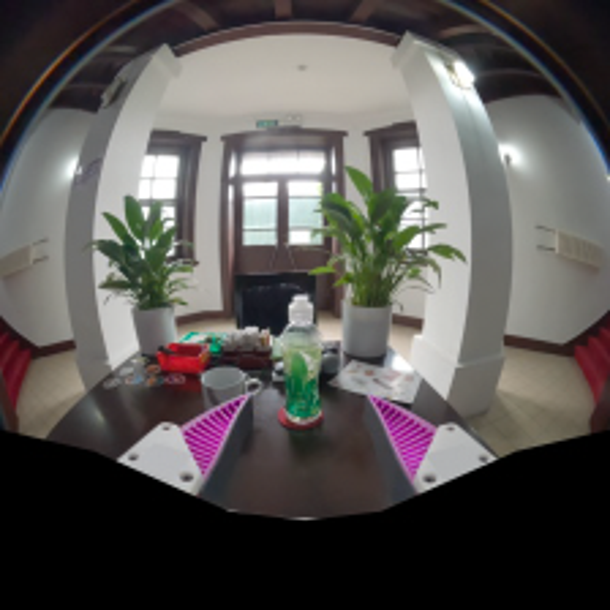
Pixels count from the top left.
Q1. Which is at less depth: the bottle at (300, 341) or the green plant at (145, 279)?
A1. The bottle.

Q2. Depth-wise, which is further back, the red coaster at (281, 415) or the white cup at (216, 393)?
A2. The red coaster.

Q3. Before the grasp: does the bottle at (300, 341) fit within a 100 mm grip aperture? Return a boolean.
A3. True

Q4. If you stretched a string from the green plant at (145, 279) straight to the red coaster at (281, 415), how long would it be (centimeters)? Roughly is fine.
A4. About 55 cm.

